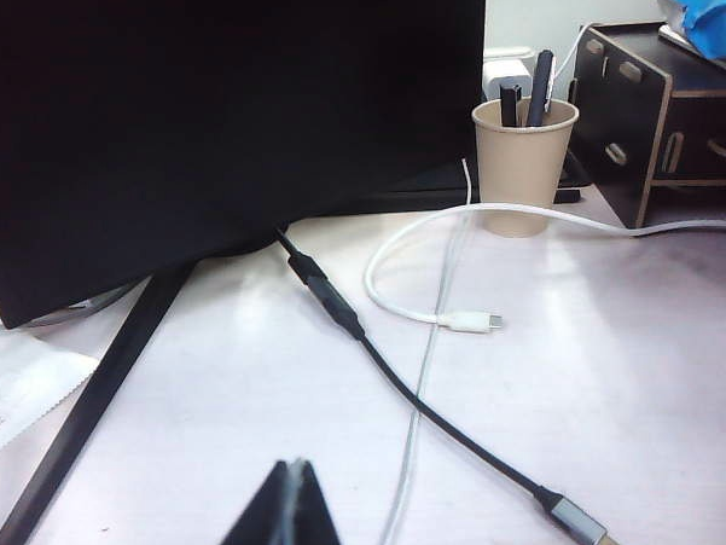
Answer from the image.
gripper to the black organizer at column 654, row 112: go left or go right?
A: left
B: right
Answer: B: right
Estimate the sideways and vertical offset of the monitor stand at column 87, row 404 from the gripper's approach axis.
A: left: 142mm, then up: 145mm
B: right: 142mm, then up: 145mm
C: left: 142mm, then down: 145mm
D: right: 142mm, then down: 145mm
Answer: C: left: 142mm, then down: 145mm
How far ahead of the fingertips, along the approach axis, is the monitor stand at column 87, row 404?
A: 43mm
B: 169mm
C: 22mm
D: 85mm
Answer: B: 169mm
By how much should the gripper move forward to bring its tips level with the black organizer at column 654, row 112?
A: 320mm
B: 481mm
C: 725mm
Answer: A: 320mm
